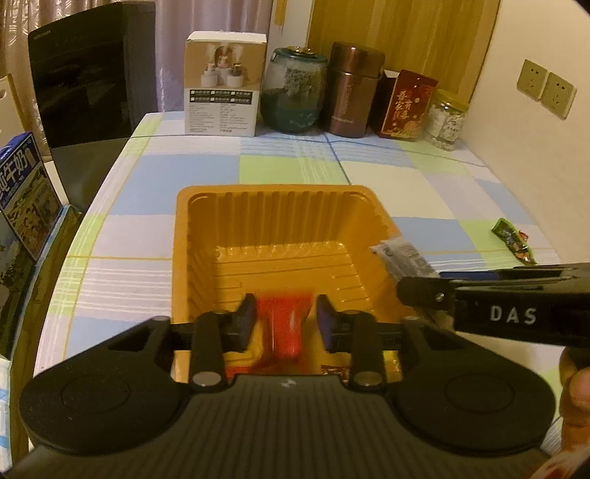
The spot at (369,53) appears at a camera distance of 426 millimeters.
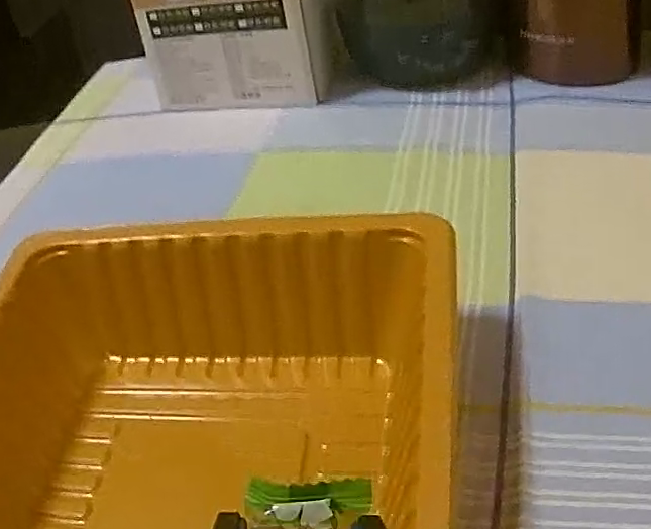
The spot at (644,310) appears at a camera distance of 353 millimeters.
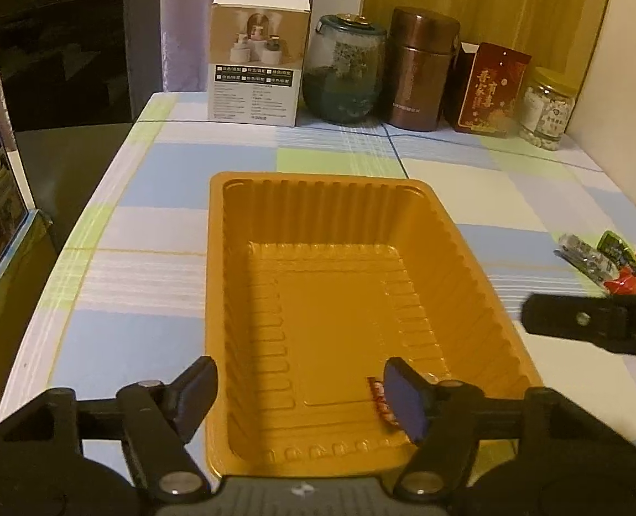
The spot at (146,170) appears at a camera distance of 469 millimeters.
